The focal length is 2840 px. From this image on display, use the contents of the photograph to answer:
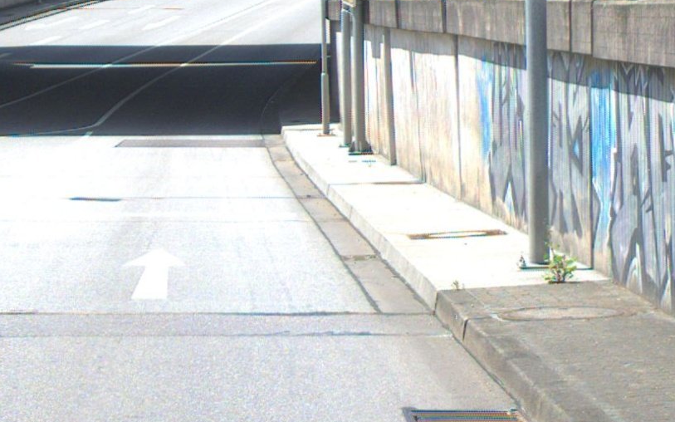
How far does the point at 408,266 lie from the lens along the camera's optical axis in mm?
21610

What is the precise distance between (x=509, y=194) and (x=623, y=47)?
8.23 metres

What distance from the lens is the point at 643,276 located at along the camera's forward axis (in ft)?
55.9

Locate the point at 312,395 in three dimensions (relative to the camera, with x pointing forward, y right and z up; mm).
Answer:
(13277, -117, -855)

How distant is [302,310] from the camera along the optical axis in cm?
1798

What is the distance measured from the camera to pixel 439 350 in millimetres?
15359

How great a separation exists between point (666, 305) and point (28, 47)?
64028 millimetres

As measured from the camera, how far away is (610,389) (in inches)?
488

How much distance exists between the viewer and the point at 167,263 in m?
21.7

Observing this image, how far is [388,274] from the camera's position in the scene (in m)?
20.7

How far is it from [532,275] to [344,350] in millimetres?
3272

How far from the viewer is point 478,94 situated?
2760 cm

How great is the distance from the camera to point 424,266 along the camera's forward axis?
20477mm

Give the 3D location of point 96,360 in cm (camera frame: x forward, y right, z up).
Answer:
(1479, -125, -77)

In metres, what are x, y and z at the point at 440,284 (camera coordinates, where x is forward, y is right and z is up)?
(18.98, 0.68, -0.48)

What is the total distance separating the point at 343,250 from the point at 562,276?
204 inches
